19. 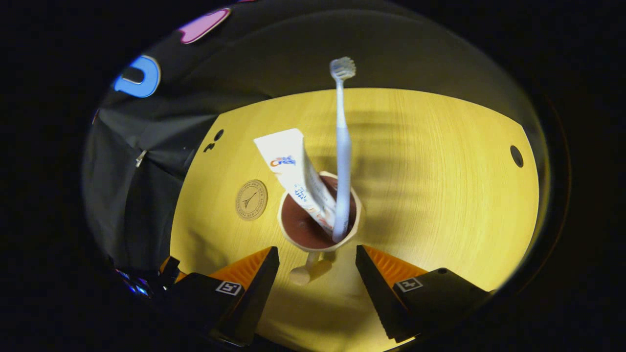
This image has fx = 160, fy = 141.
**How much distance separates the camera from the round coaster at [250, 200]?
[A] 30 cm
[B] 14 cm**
A

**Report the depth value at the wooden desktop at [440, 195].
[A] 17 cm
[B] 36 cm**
A

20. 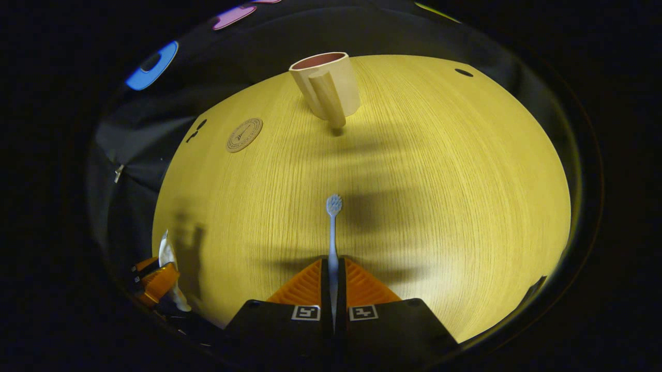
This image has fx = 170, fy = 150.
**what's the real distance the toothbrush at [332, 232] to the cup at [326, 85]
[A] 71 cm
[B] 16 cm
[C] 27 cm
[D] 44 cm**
B

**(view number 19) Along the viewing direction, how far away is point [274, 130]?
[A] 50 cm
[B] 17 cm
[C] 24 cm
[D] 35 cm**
D

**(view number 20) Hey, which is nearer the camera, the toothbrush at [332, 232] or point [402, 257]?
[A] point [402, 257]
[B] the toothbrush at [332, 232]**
A

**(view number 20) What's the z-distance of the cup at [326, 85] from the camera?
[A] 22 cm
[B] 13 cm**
B

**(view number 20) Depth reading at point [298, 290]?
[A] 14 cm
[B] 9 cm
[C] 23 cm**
B

